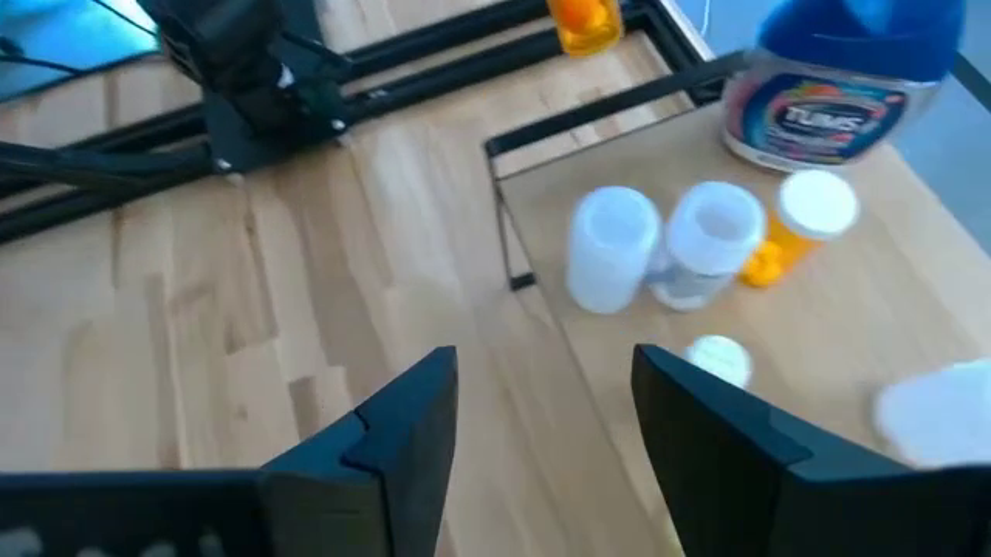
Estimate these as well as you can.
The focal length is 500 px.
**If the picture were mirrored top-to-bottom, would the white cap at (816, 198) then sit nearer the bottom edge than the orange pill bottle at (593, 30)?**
no

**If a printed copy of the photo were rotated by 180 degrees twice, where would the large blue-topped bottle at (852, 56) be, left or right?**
right

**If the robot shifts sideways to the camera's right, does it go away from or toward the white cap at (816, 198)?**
toward

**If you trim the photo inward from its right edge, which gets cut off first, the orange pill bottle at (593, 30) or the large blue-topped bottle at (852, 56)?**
the large blue-topped bottle

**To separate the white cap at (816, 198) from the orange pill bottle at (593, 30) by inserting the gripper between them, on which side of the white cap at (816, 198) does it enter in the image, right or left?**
left

